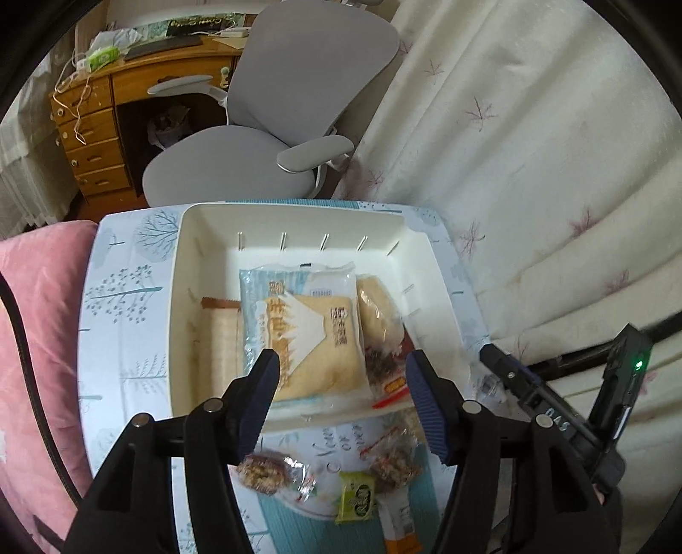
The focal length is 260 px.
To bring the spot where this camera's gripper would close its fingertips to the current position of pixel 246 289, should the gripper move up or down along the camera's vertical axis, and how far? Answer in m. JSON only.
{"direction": "up", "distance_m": 0.034}

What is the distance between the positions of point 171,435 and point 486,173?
1.749 ft

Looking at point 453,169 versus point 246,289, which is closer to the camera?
point 246,289

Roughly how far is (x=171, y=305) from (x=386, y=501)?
12.70 inches

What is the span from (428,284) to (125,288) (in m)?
0.41

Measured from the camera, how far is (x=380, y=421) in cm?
30.1

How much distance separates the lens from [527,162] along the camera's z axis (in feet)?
1.02

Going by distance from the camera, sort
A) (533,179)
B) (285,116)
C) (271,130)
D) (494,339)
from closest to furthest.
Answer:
(533,179)
(494,339)
(285,116)
(271,130)

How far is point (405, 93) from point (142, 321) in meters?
0.62

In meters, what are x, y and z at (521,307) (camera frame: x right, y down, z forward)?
(0.295, 0.029, 0.352)

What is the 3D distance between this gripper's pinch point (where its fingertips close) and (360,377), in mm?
138

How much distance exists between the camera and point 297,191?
0.69m

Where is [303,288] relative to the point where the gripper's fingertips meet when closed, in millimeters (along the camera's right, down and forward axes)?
(-36, -35, 135)

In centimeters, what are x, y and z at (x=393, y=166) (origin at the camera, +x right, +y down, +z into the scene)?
(11.1, -24.9, 48.7)

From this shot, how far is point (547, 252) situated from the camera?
294 millimetres

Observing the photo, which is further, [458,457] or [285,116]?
[285,116]

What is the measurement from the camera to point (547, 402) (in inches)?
4.75

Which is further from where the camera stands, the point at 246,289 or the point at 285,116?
the point at 285,116

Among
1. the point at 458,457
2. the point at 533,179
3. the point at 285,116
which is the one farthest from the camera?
the point at 285,116

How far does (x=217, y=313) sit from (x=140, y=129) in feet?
4.19

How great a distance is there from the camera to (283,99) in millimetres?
585

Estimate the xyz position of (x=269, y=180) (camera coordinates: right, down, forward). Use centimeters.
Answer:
(-19.3, -30.2, 66.7)

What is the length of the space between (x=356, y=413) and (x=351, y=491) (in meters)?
0.11

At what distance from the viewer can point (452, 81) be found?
11.40 inches

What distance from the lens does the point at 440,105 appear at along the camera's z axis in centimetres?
33.6

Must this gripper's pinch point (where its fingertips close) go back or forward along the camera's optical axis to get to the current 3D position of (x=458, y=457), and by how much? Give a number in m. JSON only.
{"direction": "back", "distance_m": 0.068}

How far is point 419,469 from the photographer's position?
26.1cm
